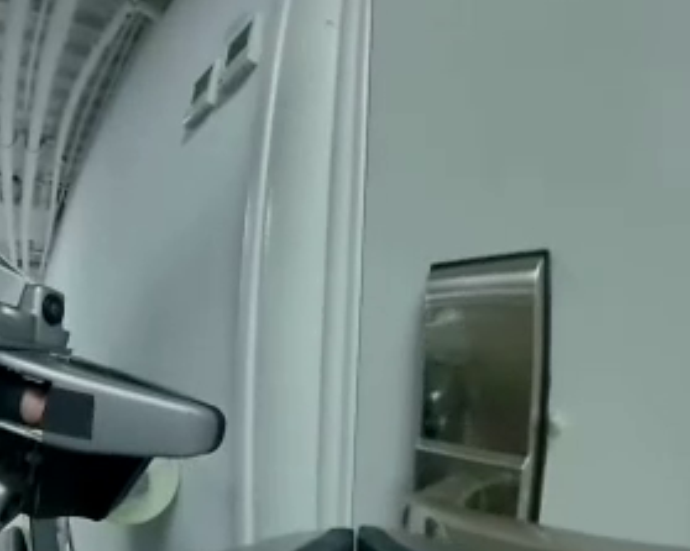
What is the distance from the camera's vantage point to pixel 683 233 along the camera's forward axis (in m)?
0.132

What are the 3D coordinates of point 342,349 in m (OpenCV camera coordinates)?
(-0.002, 0.052, 0.258)

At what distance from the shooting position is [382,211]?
0.261 meters

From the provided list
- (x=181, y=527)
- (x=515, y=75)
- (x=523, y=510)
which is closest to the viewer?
(x=523, y=510)

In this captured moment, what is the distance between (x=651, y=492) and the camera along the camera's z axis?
116mm

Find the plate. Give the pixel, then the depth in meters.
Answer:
(488, 369), 0.176 meters

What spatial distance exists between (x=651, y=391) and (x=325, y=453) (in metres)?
0.206

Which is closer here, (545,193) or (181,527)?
(545,193)

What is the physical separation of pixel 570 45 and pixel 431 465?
0.820 feet

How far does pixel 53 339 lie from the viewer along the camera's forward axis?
0.573 ft

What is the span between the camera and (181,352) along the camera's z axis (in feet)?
1.511

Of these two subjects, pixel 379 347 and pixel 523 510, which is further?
pixel 379 347

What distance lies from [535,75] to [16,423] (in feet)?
1.035

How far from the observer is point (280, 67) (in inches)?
13.76

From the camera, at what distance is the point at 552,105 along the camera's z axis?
0.614 ft

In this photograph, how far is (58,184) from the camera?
7.340 ft

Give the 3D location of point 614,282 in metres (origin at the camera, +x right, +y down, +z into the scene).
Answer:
(0.123, -0.001, 0.151)

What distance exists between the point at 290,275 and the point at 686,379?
25.5cm
